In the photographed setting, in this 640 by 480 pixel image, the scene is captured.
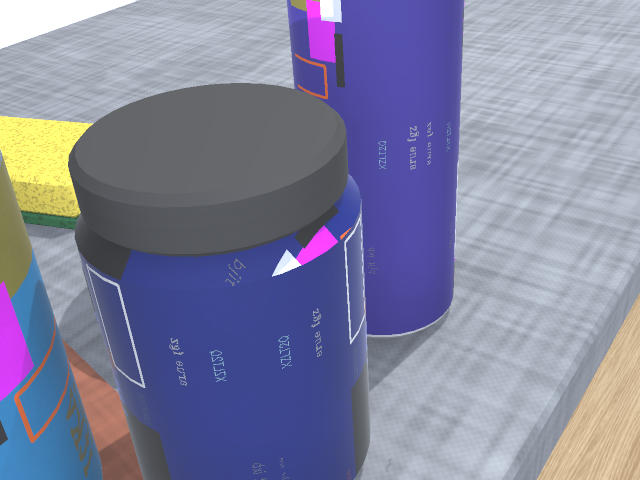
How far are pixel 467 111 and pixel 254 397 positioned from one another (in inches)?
11.87

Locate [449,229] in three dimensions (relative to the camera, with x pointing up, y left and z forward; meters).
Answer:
(0.004, -0.044, 0.254)

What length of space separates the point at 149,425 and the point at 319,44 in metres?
0.113

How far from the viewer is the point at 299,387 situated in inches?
6.90

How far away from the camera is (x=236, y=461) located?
7.16 inches

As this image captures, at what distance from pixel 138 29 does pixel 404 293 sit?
0.447m

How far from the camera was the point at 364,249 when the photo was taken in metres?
0.245

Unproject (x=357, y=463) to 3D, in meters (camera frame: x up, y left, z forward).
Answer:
(-0.062, -0.010, 0.208)

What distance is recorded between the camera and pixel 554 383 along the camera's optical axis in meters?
0.245

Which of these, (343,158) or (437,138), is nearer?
(343,158)

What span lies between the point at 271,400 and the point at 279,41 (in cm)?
43.6

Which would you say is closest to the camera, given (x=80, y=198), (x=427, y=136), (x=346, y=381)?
(x=80, y=198)

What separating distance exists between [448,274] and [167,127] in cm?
12.6

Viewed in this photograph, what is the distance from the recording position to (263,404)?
0.173 m

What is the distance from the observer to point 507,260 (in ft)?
1.002

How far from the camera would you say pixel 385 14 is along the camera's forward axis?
0.667 ft

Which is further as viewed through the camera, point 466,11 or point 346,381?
point 466,11

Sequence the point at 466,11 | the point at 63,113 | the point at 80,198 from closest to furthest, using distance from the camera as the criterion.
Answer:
the point at 80,198, the point at 63,113, the point at 466,11

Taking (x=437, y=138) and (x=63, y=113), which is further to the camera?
(x=63, y=113)

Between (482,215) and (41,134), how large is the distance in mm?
223

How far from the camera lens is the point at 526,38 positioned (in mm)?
535

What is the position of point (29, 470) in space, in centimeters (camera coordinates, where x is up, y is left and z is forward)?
(-5.4, 6.8, 17.6)

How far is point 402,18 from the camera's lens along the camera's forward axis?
0.204m
